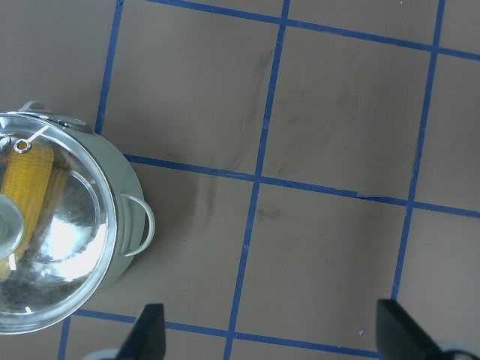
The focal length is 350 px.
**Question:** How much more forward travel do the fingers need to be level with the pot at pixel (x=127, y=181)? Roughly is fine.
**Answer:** approximately 28 cm

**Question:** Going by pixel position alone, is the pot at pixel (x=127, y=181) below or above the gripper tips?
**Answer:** above

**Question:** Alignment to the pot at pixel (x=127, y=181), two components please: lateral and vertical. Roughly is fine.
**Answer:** left 16 cm / up 3 cm

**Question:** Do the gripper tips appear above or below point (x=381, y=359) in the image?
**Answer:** above

